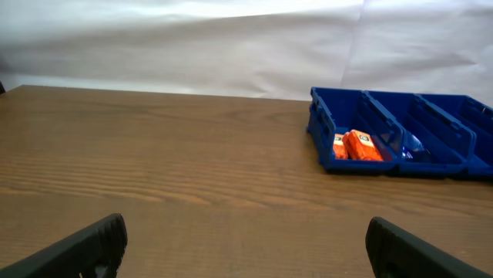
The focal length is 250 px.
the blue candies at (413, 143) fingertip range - 0.410 metres
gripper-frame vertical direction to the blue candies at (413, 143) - down
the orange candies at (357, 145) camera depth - 0.377 metres
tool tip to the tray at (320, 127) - 0.341 metres
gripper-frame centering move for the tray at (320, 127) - right 0.109 metres, down 0.090 metres
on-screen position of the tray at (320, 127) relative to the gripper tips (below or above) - above
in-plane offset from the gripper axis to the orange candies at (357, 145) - right 0.158 metres, down 0.102 metres
